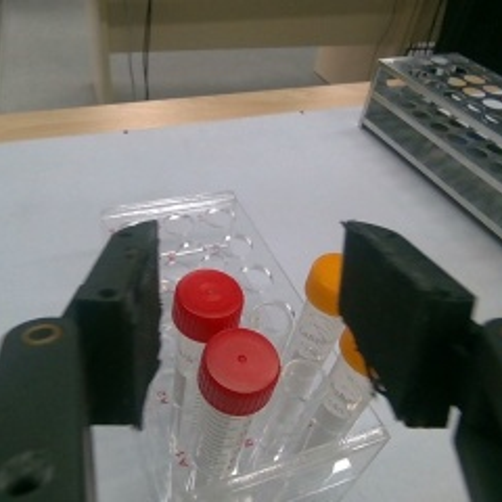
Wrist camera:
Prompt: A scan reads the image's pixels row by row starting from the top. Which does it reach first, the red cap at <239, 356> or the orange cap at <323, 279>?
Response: the orange cap

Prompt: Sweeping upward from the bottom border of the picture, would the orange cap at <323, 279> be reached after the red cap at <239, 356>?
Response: yes

